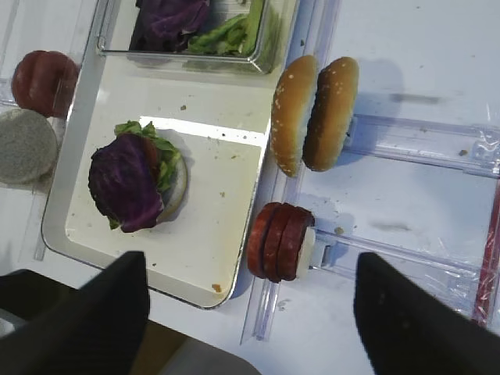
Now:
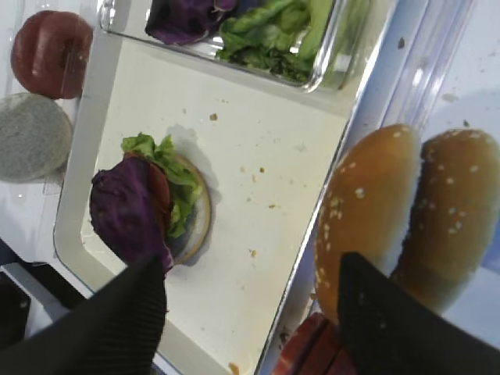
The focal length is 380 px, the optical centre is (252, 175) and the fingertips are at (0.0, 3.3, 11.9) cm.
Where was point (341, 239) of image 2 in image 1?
[286, 98]
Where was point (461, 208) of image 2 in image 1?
[340, 81]
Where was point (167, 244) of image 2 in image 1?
[158, 191]
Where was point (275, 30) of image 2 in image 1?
[224, 44]
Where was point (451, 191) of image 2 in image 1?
[335, 76]
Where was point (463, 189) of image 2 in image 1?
[340, 73]
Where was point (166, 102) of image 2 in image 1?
[143, 105]
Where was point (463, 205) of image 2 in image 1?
[341, 79]
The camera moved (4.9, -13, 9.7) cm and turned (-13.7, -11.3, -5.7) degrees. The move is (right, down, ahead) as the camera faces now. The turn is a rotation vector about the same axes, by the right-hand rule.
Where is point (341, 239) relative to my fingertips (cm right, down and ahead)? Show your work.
Same point in image 1: (286, 98)
Lens distortion: small
Without the rotation = (286, 98) rotated by (13.7, 11.3, 5.7) degrees = (384, -1)
Parallax in y = -1 - 239 = -240 px
Pixels from centre = -1 - 175 = -176 px
Depth = (focal length * move down - pixels from centre * move ahead) / parallax = (380 * (-13) - (-176) * 9.7) / (-240) = (-4940 - (-1707.2)) / (-240) = -3232.8 / (-240) = 13.5 cm
Right of the camera = (x - centre x) * depth / focal length = (341 - 252) * 13.5 / 380 = 3.2 cm
Down from the camera = (y - centre y) * depth / focal length = (239 - 175) * 13.5 / 380 = 2.3 cm
From the fingertips = (right, down, depth) - fingertips = (3.2, 2.3, 13.5) - (0.0, 3.3, 11.9) = (3.2, -1.0, 1.6) cm
Between the fingers? no
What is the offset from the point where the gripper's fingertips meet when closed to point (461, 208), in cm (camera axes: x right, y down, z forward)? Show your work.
Same point in image 1: (340, 81)
Lens distortion: small
Without the rotation = (340, 81) rotated by (13.7, 11.3, 5.7) degrees = (453, -20)
Parallax in y = -20 - 208 = -228 px
Pixels from centre = -20 - 175 = -195 px
Depth = (focal length * move down - pixels from centre * move ahead) / parallax = (380 * (-13) - (-195) * 9.7) / (-228) = (-4940 - (-1891.5)) / (-228) = -3048.5 / (-228) = 13.4 cm
Right of the camera = (x - centre x) * depth / focal length = (461 - 252) * 13.4 / 380 = 7.4 cm
Down from the camera = (y - centre y) * depth / focal length = (208 - 175) * 13.4 / 380 = 1.2 cm
From the fingertips = (right, down, depth) - fingertips = (7.4, 1.2, 13.4) - (0.0, 3.3, 11.9) = (7.4, -2.1, 1.5) cm
Between the fingers? no
